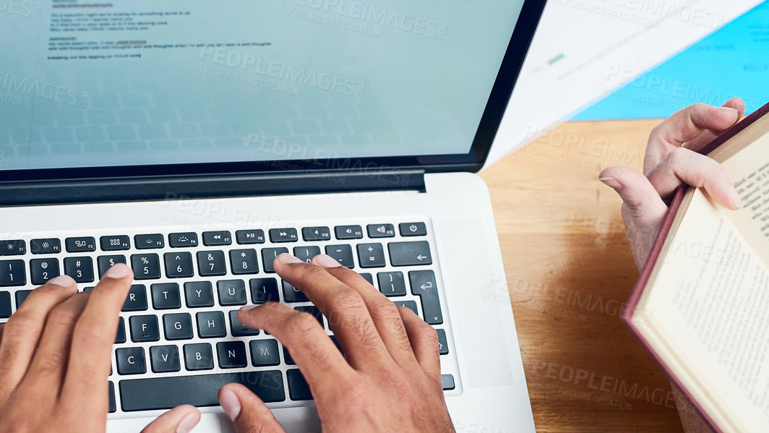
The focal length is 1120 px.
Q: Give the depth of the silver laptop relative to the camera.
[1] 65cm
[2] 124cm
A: 1
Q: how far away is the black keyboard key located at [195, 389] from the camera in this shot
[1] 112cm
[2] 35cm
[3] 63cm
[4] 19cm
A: 3
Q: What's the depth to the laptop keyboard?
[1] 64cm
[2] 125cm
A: 1
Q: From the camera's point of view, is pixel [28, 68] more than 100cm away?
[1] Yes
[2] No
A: 2
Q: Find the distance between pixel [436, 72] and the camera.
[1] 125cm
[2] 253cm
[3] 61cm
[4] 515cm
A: 3
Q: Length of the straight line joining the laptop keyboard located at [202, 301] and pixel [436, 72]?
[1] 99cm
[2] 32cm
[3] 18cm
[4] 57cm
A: 3
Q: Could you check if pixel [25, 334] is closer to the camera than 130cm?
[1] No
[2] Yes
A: 2
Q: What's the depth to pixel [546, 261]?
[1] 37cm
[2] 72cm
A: 2
